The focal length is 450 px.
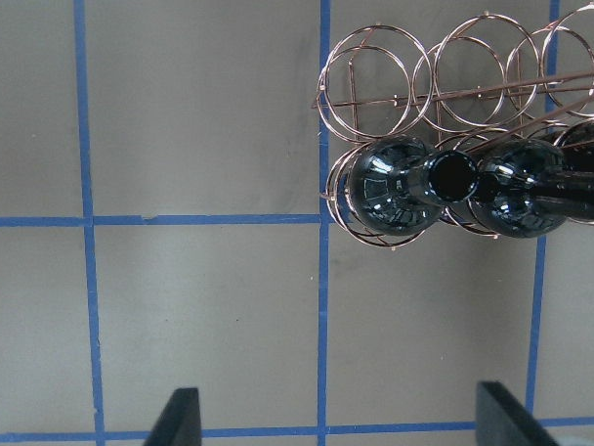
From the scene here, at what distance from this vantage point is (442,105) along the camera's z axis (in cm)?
46.4

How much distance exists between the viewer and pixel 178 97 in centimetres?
45.6

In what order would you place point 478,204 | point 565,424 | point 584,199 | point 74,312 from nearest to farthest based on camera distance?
point 584,199 < point 478,204 < point 74,312 < point 565,424

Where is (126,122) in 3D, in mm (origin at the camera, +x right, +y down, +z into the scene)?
(-172, -101, 458)

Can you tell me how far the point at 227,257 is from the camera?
47.9 centimetres

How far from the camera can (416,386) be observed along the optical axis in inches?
19.88

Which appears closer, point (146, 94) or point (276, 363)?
point (146, 94)

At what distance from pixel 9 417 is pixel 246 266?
0.309 meters

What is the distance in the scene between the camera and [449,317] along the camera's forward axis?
0.496 meters

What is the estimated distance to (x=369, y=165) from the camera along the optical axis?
1.006 feet

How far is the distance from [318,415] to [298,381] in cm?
4.6

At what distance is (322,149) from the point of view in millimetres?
468

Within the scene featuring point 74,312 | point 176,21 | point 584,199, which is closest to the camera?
point 584,199

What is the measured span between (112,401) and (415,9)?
0.523m

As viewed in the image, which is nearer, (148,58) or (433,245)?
(148,58)

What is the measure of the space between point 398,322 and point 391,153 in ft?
0.830

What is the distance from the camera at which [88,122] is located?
0.457 metres

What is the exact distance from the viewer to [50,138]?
457mm

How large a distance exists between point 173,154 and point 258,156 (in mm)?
86

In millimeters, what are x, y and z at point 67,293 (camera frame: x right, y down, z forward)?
(-241, 75, 478)

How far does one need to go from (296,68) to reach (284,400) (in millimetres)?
356

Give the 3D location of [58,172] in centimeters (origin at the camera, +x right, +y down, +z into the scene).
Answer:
(-24.3, -5.1, 46.2)

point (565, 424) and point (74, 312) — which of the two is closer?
point (74, 312)
